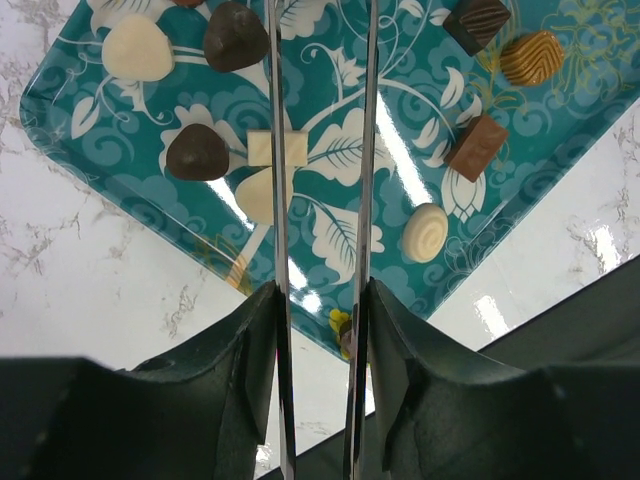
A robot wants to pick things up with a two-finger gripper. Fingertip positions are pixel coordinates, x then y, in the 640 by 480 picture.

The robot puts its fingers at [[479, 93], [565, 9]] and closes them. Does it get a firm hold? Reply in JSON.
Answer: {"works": true}

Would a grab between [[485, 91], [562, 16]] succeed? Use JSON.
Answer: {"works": true}

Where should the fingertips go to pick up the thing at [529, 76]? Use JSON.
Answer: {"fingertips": [[494, 91], [560, 28]]}

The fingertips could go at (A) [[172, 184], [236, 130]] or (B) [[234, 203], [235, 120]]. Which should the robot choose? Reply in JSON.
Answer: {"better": "A", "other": "slips"}

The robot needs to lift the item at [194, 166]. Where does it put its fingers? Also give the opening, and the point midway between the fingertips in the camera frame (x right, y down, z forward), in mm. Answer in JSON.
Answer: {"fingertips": [[195, 109], [209, 190]], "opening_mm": 46, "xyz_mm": [-71, -52, 225]}

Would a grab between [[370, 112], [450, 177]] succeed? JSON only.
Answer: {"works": false, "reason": "finger_hits_object"}

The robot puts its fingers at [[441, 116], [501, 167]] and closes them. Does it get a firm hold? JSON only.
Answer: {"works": true}

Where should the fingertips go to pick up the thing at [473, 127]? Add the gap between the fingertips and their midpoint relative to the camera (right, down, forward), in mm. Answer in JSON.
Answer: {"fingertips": [[443, 126], [495, 166]], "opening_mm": 44, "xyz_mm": [89, -58, 242]}

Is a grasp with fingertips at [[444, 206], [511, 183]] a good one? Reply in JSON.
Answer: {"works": false, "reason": "finger_hits_object"}

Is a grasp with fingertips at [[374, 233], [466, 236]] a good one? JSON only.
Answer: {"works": true}

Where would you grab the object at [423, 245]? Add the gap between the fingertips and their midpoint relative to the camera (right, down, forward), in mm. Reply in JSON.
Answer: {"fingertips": [[387, 228], [455, 234]], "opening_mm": 46, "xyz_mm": [63, -6, 257]}

